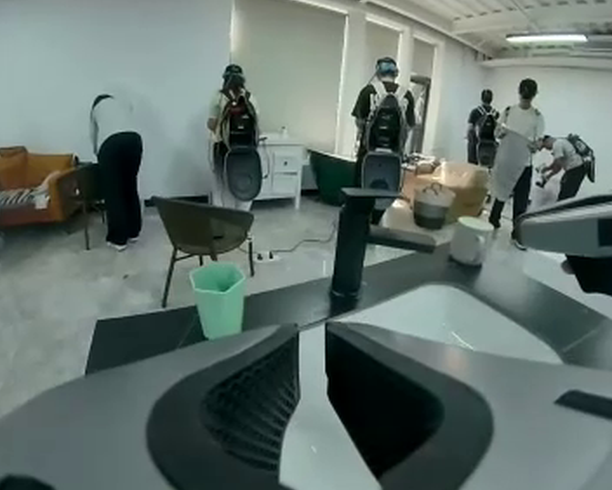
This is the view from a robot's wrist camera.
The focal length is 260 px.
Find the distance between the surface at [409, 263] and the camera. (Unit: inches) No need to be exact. Approximately 22 in.
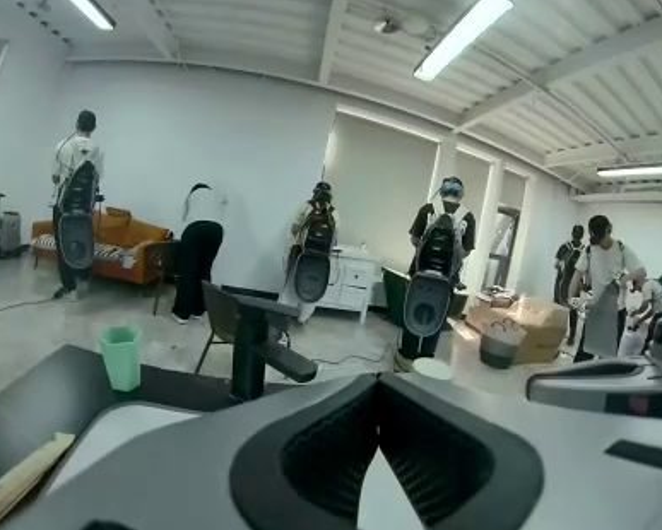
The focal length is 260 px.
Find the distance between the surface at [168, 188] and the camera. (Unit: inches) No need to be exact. Approximately 109 in.
